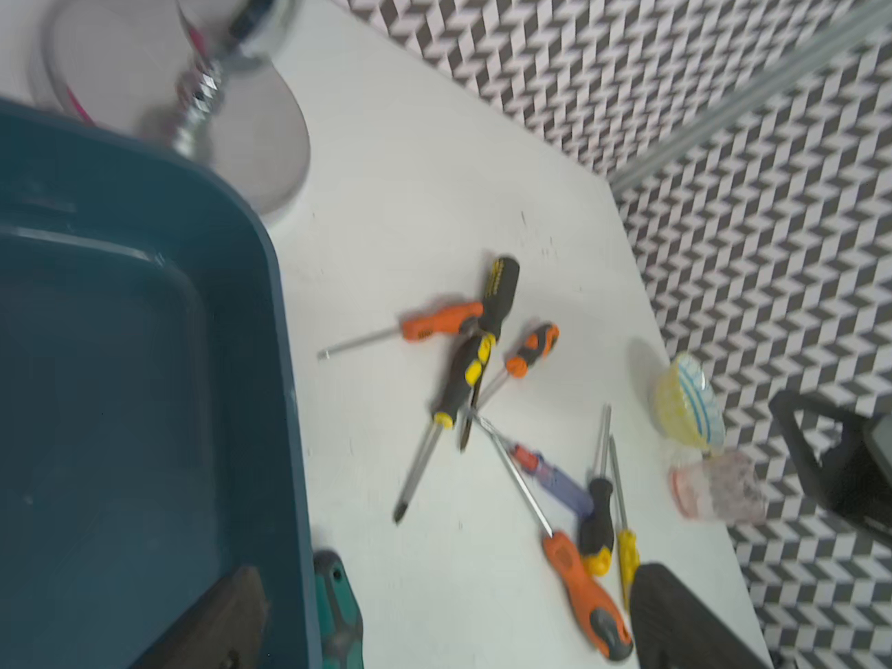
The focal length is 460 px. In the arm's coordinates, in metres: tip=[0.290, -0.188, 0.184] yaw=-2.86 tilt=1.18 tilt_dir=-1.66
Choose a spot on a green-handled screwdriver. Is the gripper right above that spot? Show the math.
Green-handled screwdriver: at (340, 615)
Going straight down, the gripper lands at: (169, 601)
Error right in the image ≈ 0.072 m
Error up in the image ≈ -0.004 m
Image right, in the arm's axes = (cos(yaw), sin(yaw)) = (cos(-2.86), sin(-2.86)) = (-0.961, -0.278)
Image up, in the arm's axes = (-sin(yaw), cos(yaw)) = (0.278, -0.961)
Move = error right × image right + error up × image up = 0.072 × (-0.961, -0.278) + (-0.004) × (0.278, -0.961) = (-0.070, -0.016) m
New position = tip + move = (0.290, -0.188) + (-0.070, -0.016) = (0.220, -0.204) m
Length of the move = √((-0.070)² + (-0.016)²) = 0.072 m
Lined up (within 0.02 m)? 0.072 ≥ 0.02, so no
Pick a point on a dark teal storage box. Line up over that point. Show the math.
Dark teal storage box: at (12, 373)
Going straight down, the gripper lands at: (169, 601)
Error right in the image ≈ -0.082 m
Error up in the image ≈ 0.075 m
Image right, in the arm's axes = (cos(yaw), sin(yaw)) = (cos(-2.86), sin(-2.86)) = (-0.961, -0.278)
Image up, in the arm's axes = (-sin(yaw), cos(yaw)) = (0.278, -0.961)
Move = error right × image right + error up × image up = -0.082 × (-0.961, -0.278) + 0.075 × (0.278, -0.961) = (0.100, -0.049) m
New position = tip + move = (0.290, -0.188) + (0.100, -0.049) = (0.390, -0.237) m
Length of the move = √(0.100² + (-0.049)²) = 0.111 m
Lined up to begin with (within 0.02 m)? 0.111 ≥ 0.02, so no
